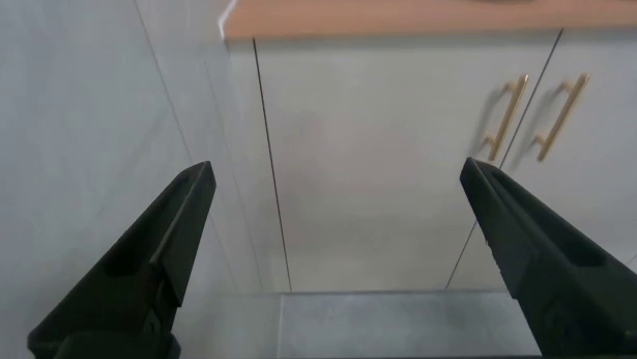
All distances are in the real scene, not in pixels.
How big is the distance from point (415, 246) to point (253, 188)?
39.3cm

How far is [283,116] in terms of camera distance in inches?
19.18

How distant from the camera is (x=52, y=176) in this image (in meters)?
0.148

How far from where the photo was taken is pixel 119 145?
19.5 cm

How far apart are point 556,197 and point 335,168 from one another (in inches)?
17.34

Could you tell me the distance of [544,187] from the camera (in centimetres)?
61.9

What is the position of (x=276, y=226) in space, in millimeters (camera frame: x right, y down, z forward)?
(-84, 93, 658)

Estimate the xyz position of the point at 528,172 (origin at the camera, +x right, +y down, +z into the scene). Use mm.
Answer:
(373, -12, 593)

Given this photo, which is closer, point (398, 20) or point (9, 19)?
point (9, 19)

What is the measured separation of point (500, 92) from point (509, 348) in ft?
2.353

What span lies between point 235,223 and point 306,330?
0.577 metres

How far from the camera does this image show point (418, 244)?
73.0cm

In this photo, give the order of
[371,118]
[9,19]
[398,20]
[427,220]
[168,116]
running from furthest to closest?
[427,220]
[371,118]
[398,20]
[168,116]
[9,19]

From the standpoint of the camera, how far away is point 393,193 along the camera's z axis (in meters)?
0.614

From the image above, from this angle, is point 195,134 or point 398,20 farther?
point 398,20

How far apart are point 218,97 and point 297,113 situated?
0.143m

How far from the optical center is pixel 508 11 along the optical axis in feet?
1.323

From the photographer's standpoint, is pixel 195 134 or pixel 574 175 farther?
pixel 574 175

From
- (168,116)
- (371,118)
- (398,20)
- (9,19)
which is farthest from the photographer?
(371,118)

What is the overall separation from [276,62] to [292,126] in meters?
0.098

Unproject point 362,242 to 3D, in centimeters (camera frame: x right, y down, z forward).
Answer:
(9.2, 13.3, 71.2)

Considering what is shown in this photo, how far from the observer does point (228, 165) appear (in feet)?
1.340

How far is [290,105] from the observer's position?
0.476 metres
